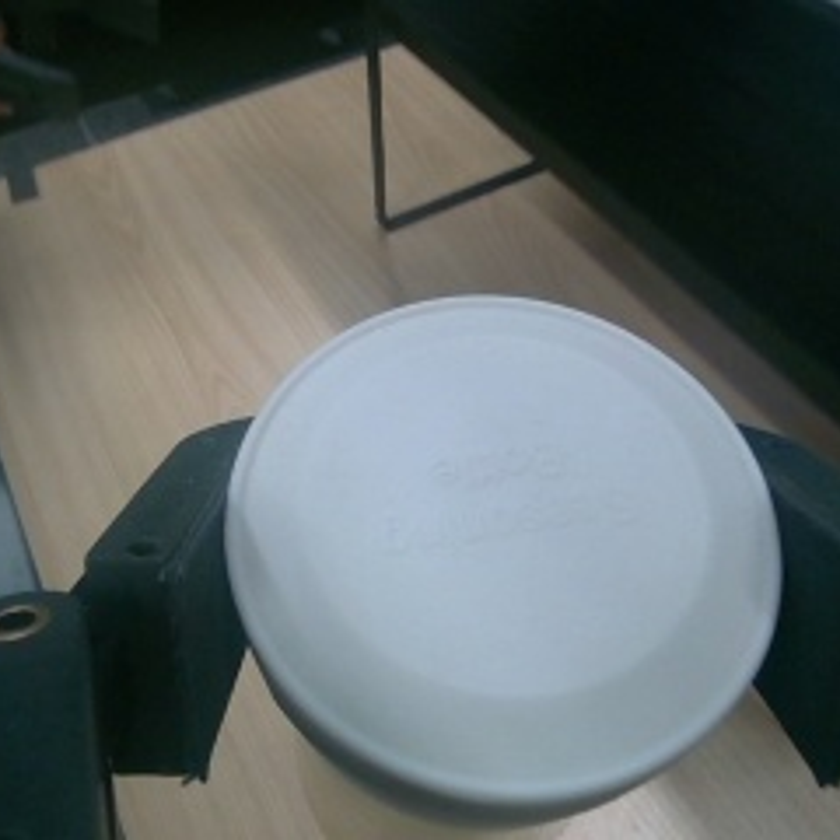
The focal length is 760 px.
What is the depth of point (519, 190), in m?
0.62
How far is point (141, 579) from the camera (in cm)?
7.0
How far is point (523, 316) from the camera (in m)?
0.11
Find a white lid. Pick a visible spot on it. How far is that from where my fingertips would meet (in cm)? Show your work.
Where the fingertips would meet: pixel (471, 478), depth ≈ 11.2 cm
White lid: pixel (502, 544), depth ≈ 8.4 cm
Ahead = object depth - fingertip depth = 8.4 - 11.2 = -2.8 cm
Right of the fingertips ≈ 0.1 cm
Down from the fingertips ≈ 0.5 cm
Distance = sqrt(ahead^2 + right^2 + down^2) = sqrt((-2.8)^2 + 0.1^2 + 0.5^2) = 2.8 cm
